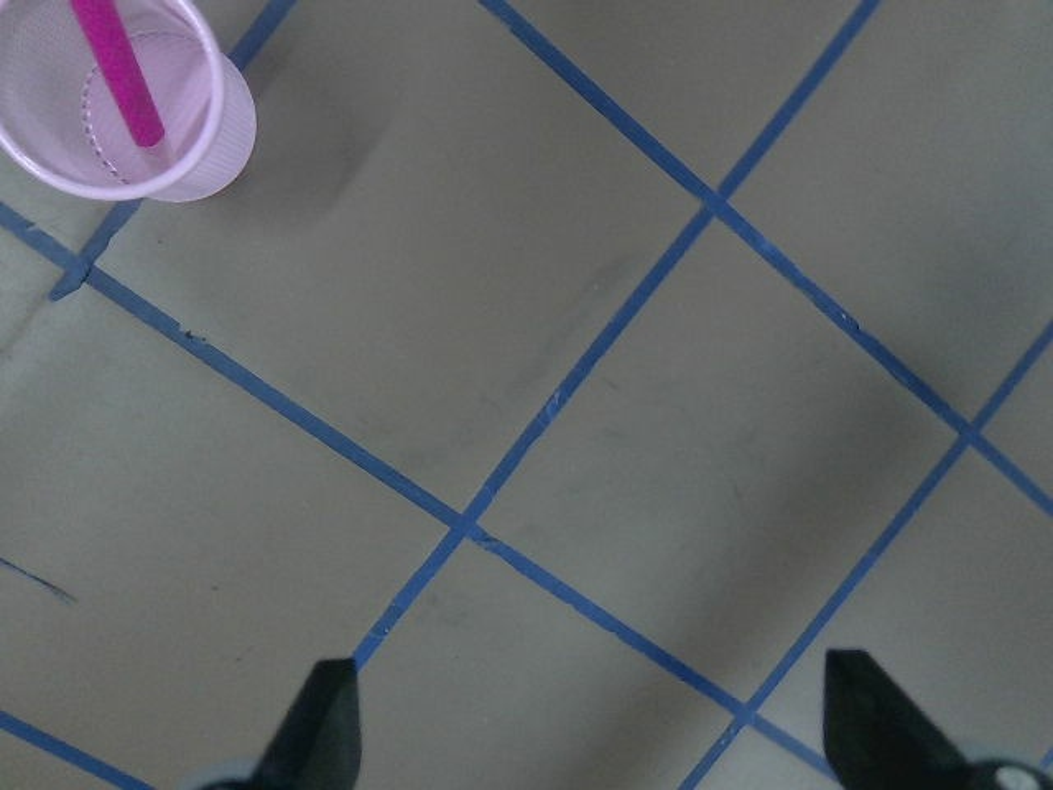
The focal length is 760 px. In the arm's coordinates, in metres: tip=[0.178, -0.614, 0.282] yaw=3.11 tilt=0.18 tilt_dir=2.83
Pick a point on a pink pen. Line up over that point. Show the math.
Pink pen: pixel (125, 86)
Where the gripper would land: (464, 427)
Offset right in the picture ≈ -0.133 m
Offset up in the picture ≈ 0.158 m
Picture right, in the arm's axes = (cos(yaw), sin(yaw)) = (cos(3.11), sin(3.11)) = (-1.000, 0.032)
Picture up, in the arm's axes = (-sin(yaw), cos(yaw)) = (-0.032, -1.000)
Move = offset right × picture right + offset up × picture up = -0.133 × (-1.000, 0.032) + 0.158 × (-0.032, -1.000) = (0.128, -0.162) m
Goal = tip + move = (0.178, -0.614) + (0.128, -0.162) = (0.306, -0.776) m
Length of the move = √(0.128² + (-0.162)²) = 0.206 m
Lined up before moving (within 0.02 m)? 0.206 ≥ 0.02, so no
